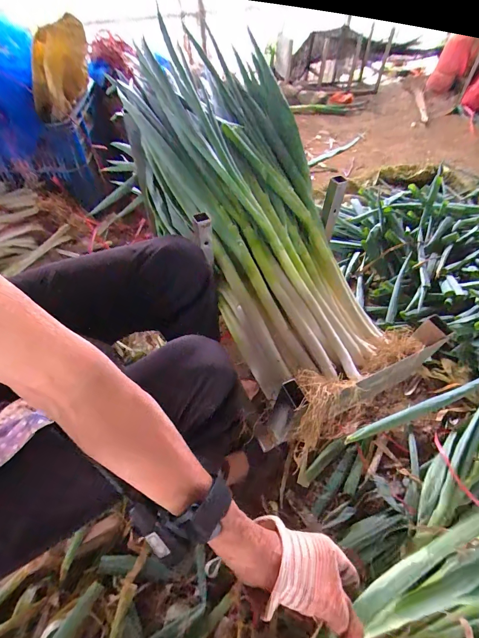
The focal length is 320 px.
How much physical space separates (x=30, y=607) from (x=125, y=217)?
104.8 cm

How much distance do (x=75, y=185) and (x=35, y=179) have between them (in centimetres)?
11.0

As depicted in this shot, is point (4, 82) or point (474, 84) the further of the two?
point (474, 84)

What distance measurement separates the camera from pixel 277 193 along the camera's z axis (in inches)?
26.30

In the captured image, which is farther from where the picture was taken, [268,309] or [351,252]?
[351,252]

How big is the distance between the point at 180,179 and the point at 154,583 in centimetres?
72.2

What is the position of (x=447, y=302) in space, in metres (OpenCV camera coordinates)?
(0.561, -0.044, 0.858)

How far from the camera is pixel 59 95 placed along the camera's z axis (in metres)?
0.898

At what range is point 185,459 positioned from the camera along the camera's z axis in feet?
0.938

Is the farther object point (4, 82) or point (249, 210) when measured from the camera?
point (4, 82)

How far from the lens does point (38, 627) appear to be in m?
0.490

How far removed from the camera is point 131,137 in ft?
2.348

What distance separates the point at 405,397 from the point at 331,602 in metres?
0.609

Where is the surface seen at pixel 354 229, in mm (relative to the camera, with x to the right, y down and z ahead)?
(383, -297, 1059)

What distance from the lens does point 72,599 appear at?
0.519 meters

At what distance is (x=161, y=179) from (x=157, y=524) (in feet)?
1.905

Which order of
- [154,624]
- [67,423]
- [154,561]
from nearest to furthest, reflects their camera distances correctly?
[67,423], [154,624], [154,561]

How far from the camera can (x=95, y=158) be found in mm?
1067

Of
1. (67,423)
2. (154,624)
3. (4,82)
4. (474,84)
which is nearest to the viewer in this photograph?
(67,423)

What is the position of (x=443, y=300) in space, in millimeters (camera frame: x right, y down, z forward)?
(555, -52, 866)

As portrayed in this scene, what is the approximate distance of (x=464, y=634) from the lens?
1.546 ft

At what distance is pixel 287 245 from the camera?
24.38 inches

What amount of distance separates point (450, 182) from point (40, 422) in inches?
58.90
